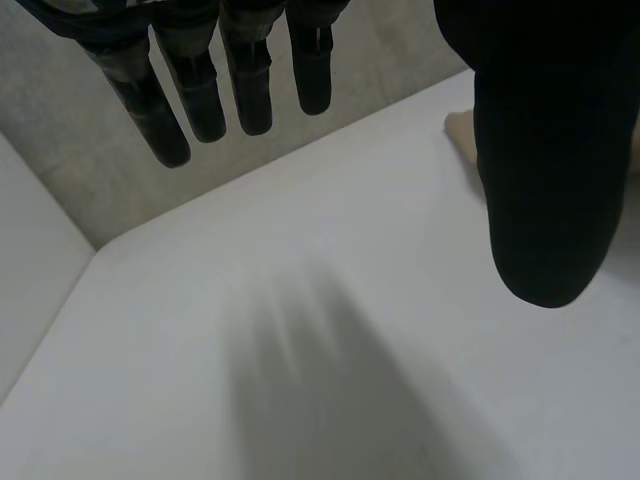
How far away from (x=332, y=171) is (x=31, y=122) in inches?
17.48

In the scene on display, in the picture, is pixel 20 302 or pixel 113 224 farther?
pixel 113 224

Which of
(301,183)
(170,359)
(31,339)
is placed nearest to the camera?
(170,359)

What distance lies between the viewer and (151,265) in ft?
1.629

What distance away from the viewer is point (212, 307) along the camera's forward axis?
0.367 m

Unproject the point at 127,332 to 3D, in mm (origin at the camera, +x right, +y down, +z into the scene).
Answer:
(-190, 88, 384)

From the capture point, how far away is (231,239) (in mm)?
478

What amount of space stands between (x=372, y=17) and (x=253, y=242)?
1.414 ft

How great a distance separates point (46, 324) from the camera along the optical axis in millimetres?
451

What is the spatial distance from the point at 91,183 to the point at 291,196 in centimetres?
34.0

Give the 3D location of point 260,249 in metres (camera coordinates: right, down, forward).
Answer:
(-0.066, 0.007, 0.430)

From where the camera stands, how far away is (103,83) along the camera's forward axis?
22.42 inches

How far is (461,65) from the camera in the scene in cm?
69.0

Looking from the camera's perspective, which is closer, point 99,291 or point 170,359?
point 170,359

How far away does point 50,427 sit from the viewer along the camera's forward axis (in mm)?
309

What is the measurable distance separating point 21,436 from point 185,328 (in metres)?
0.148

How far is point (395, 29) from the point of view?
0.640 metres

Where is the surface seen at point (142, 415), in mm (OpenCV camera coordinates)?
(-129, 124, 281)

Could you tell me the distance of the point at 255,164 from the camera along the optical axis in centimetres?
67.0

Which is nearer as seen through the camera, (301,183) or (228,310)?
(228,310)

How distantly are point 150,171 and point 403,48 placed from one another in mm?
466

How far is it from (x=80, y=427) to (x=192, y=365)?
9.4 cm

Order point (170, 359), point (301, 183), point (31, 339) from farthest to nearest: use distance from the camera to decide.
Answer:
point (301, 183)
point (31, 339)
point (170, 359)
